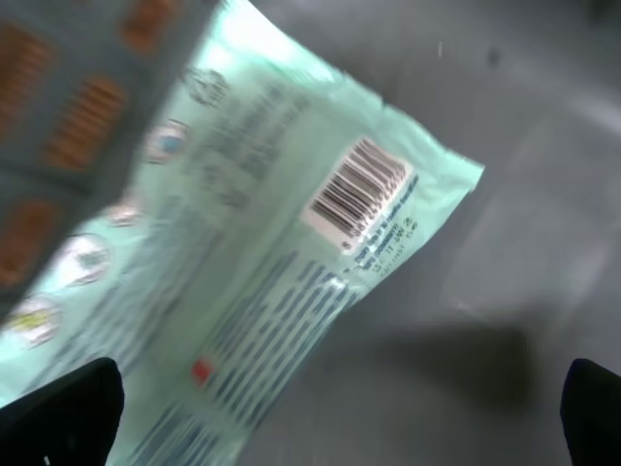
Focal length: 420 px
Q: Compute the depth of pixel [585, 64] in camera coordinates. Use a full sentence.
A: Pixel [585, 64] is at a depth of 4.1 inches.
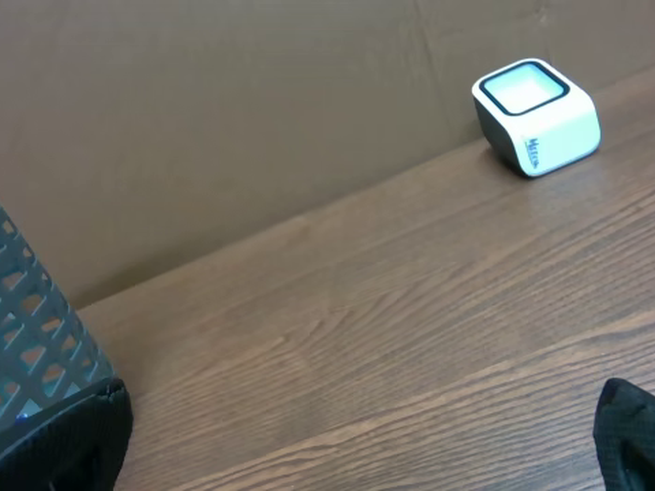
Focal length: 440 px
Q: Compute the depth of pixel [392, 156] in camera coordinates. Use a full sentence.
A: Pixel [392, 156] is at a depth of 24.4 inches.
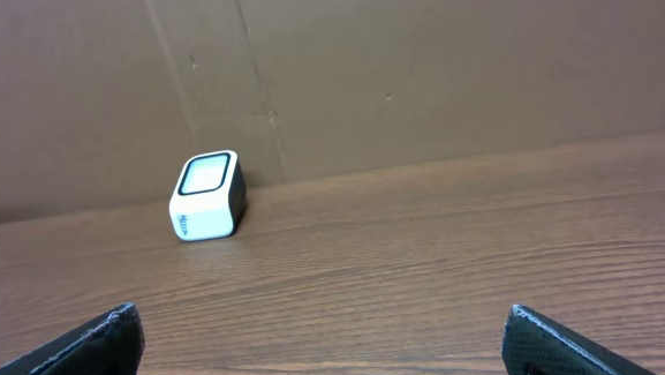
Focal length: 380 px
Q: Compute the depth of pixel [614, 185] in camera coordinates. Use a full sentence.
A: Pixel [614, 185] is at a depth of 17.9 inches.
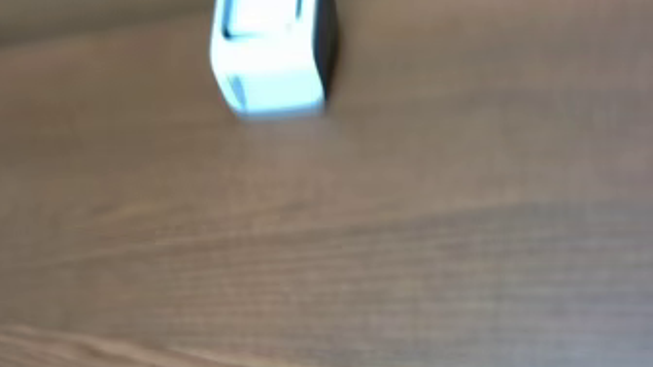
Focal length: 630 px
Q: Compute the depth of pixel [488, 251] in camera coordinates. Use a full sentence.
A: Pixel [488, 251] is at a depth of 15.5 inches.
